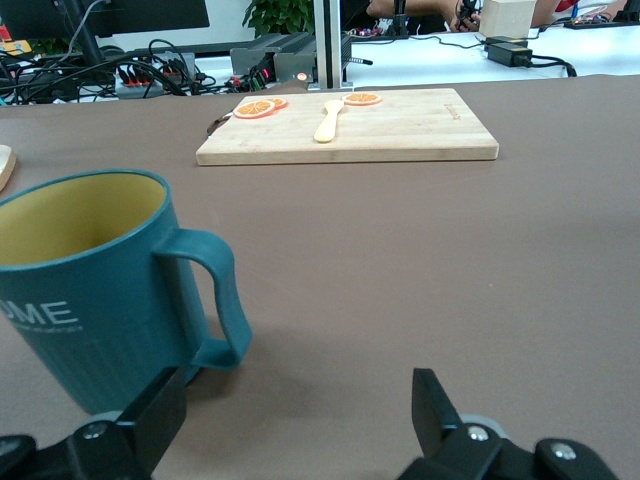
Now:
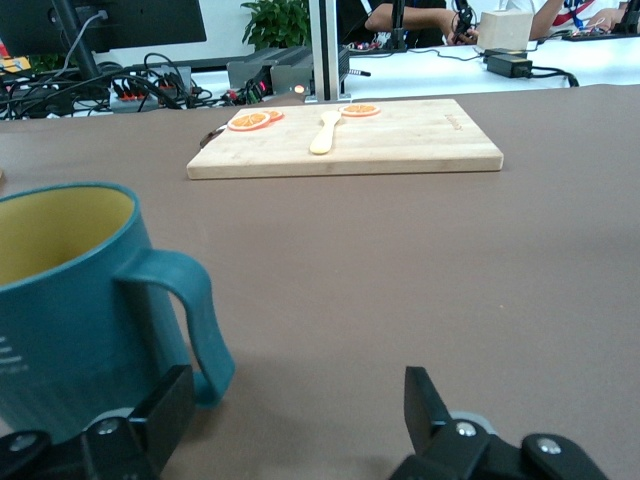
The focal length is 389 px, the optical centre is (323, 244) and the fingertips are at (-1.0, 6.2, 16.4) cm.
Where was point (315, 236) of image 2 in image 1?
[320, 220]
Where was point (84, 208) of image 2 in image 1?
[117, 193]
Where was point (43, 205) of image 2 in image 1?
[79, 190]
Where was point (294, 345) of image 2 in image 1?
[303, 318]
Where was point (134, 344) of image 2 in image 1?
[167, 311]
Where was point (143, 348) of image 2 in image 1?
[174, 315]
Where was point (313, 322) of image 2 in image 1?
[320, 298]
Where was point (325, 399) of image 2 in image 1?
[331, 364]
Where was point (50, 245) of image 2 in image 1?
[86, 226]
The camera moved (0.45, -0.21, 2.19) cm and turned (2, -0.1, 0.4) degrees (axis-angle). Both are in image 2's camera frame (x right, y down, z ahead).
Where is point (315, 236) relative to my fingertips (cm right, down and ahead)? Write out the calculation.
Match in image 1: (320, 220)
Lens distortion: small
With the camera's turn undone = (320, 220) rotated by (-2, 0.1, -0.4) degrees = (321, 234)
Parallax in x = 321 - 315 = 6 px, too small to triangulate
Depth by eye ≈ 30.8 cm
Right of the camera = (x - centre x) * depth / focal length = (315 - 323) * 30.8 / 389 = -0.6 cm
Down from the camera = (y - centre y) * depth / focal length = (236 - 244) * 30.8 / 389 = -0.6 cm
Offset = (right, down, depth) - fingertips = (-0.6, -0.6, 30.8) - (-1.0, 6.2, 16.4) = (0.4, -6.8, 14.4) cm
Between the fingers? no
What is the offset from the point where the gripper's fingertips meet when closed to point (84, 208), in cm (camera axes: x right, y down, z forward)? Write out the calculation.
Match in image 1: (117, 193)
Lens distortion: small
With the camera's turn undone = (117, 193) rotated by (-2, 0.1, -0.4) degrees = (118, 208)
Parallax in x = 118 - 84 = 34 px
Pixels from centre = 118 - 323 = -205 px
Depth = (focal length * move right - pixels from centre * move ahead) / parallax = (389 * 0.45 - (-205) * 2.19) / 34 = (175.05 - (-448.95)) / 34 = 624 / 34 = 18.4 cm
Right of the camera = (x - centre x) * depth / focal length = (84 - 323) * 18.4 / 389 = -11.3 cm
Down from the camera = (y - centre y) * depth / focal length = (208 - 244) * 18.4 / 389 = -1.7 cm
Offset = (right, down, depth) - fingertips = (-11.3, -1.7, 18.4) - (-1.0, 6.2, 16.4) = (-10.3, -7.9, 2.0) cm
Between the fingers? no
